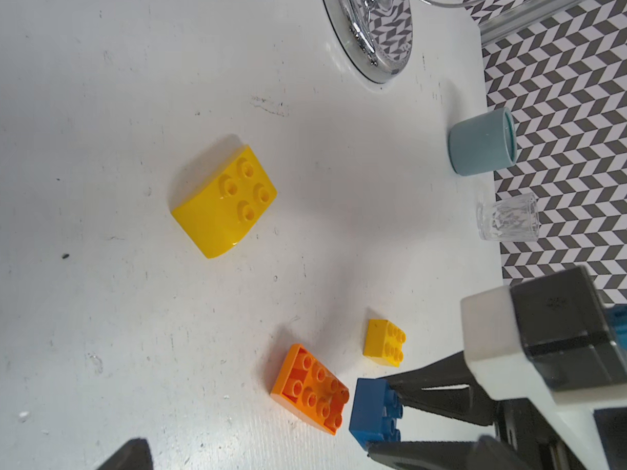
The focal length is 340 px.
the orange oblong brick at (312,395) L/R of the fingertips	right
gripper advance to level with the orange oblong brick at (312,395)	3.9 inches
approach-axis distance from fingertips to the small yellow square at (384,337)	6.8 inches
